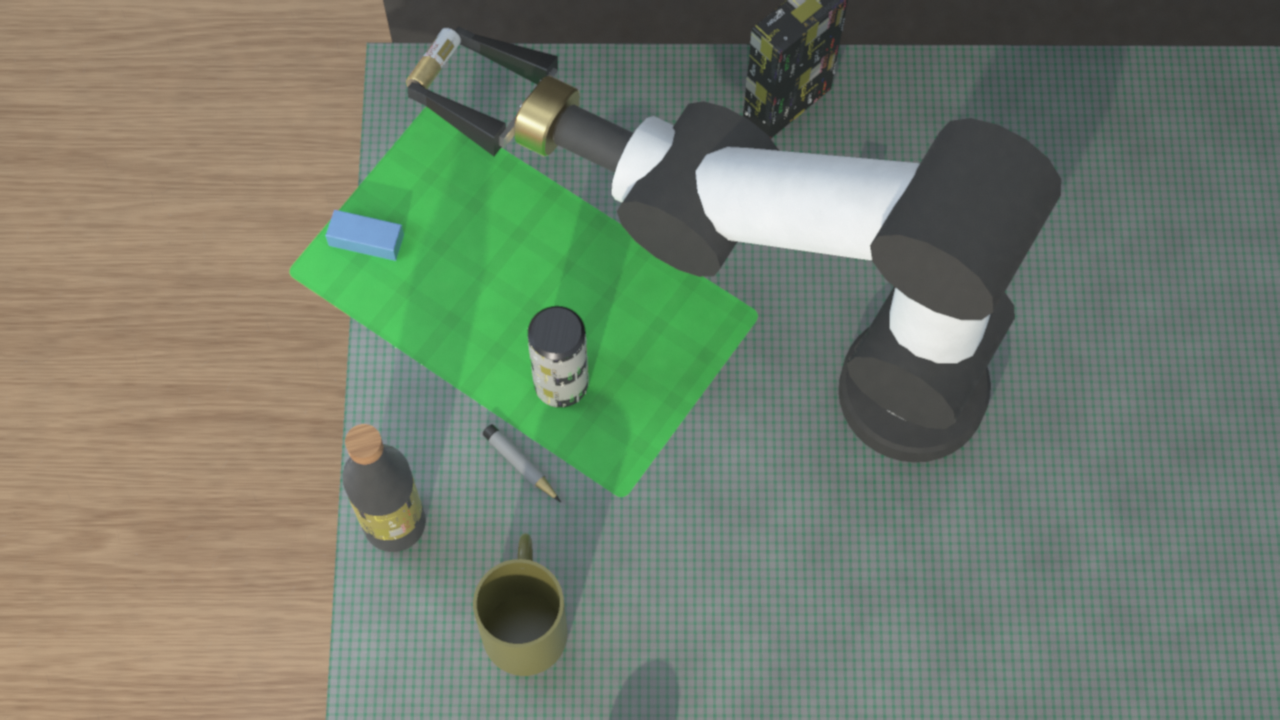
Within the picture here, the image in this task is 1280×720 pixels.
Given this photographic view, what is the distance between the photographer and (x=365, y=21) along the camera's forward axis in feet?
9.27

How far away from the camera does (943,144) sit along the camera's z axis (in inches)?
61.13

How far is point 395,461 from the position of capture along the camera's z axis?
1.71 metres

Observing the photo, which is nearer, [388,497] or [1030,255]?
[388,497]

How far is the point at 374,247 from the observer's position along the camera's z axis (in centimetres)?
194.6

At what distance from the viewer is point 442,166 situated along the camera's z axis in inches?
78.89

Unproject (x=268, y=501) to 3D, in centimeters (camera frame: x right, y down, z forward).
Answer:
(-48.1, 18.3, 256.2)

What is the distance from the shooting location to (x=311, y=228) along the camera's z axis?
2.71 meters

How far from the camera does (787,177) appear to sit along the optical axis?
1.67 meters

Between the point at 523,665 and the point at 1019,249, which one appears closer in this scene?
the point at 1019,249

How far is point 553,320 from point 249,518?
0.90 meters

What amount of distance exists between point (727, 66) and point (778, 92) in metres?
0.13

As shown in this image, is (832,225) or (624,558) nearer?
(832,225)

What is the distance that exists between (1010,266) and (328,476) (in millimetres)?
1276

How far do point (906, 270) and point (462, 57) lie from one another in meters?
0.68

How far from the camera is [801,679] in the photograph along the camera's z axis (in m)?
1.81

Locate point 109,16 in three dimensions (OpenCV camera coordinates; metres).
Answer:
(-0.757, -0.490, 2.827)
